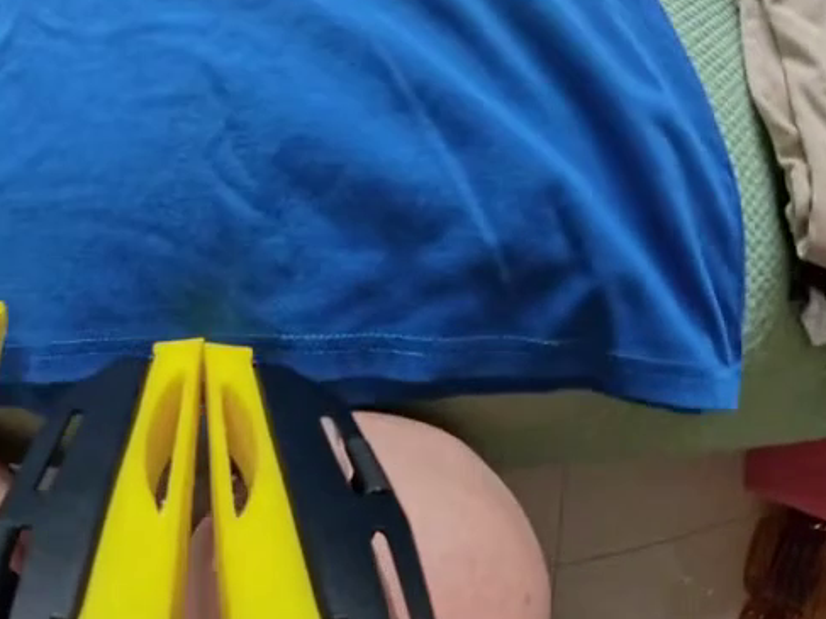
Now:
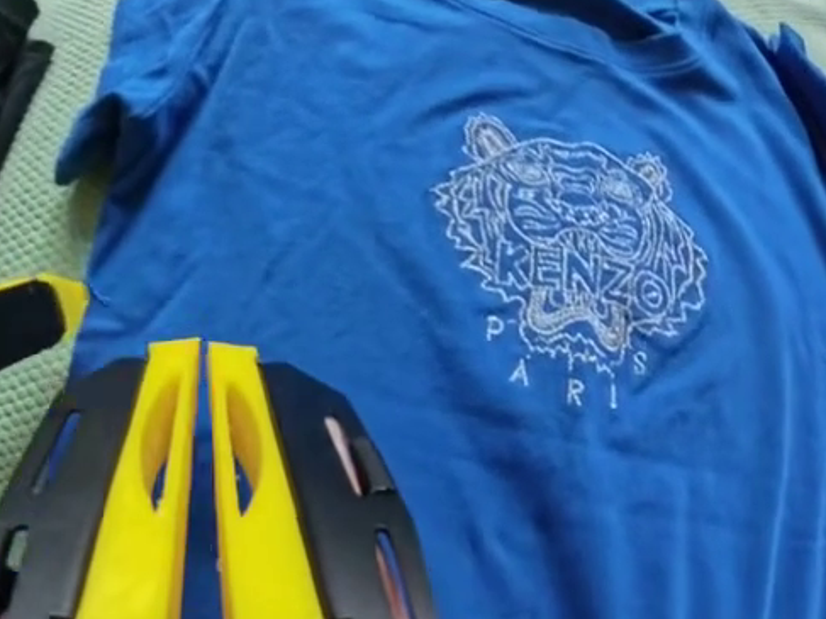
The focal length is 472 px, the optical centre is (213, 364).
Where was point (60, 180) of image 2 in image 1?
out of view
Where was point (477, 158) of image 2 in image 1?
out of view
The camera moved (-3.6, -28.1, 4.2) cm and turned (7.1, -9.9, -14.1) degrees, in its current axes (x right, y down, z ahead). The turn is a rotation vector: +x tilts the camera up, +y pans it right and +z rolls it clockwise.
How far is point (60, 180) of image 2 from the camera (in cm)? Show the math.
Same point in image 1: out of view, so can't triangulate
Estimated depth ≈ 21.1 cm
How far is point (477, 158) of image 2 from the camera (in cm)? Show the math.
Same point in image 1: out of view, so can't triangulate
Estimated depth ≈ 17.9 cm
